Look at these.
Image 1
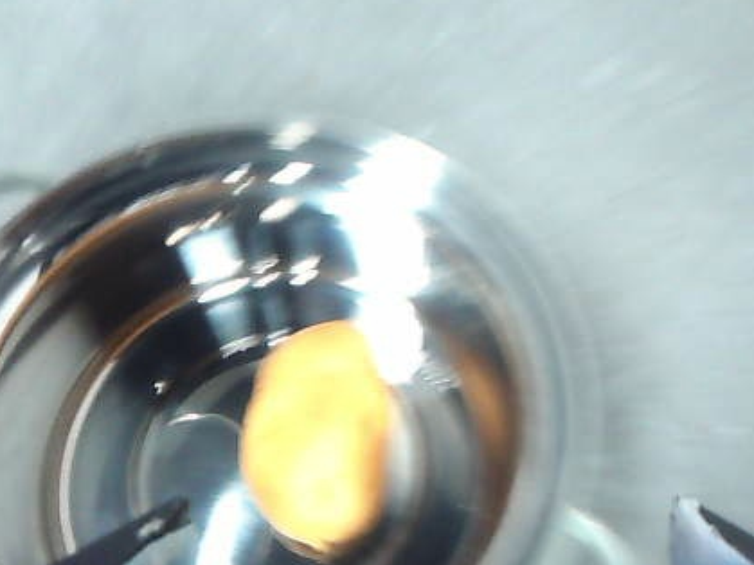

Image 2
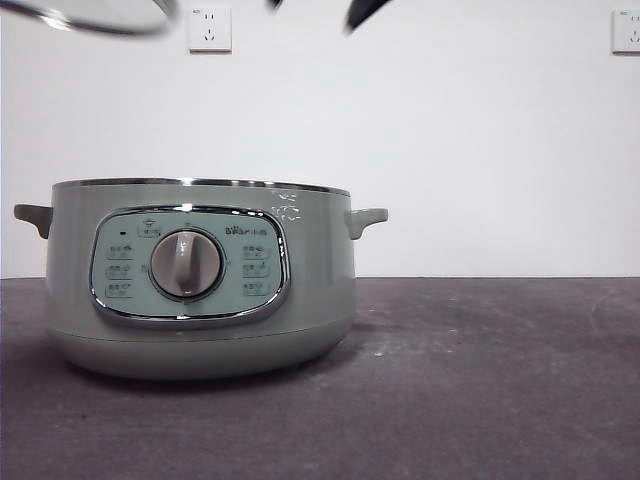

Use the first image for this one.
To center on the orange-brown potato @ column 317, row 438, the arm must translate left.
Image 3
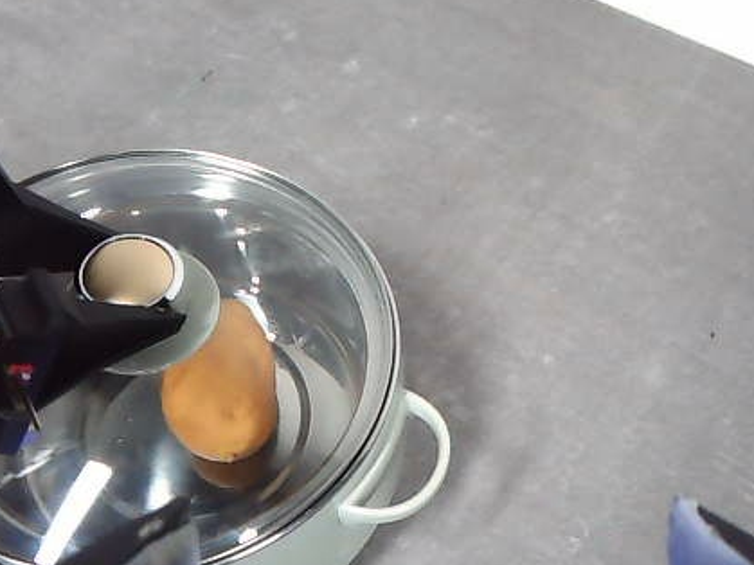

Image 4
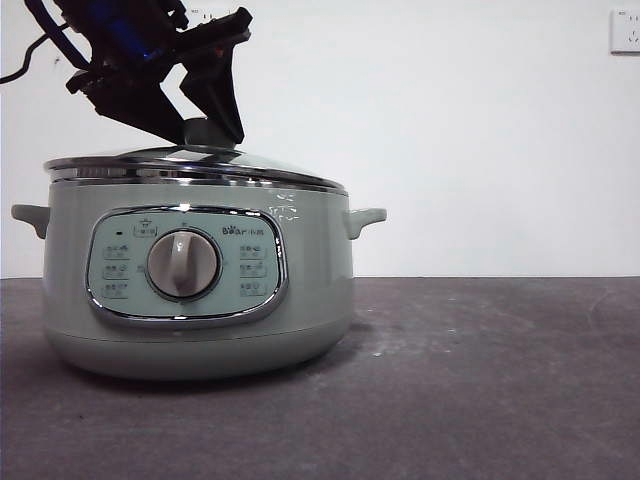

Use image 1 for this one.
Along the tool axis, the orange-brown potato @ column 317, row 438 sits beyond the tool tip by 17 centimeters.
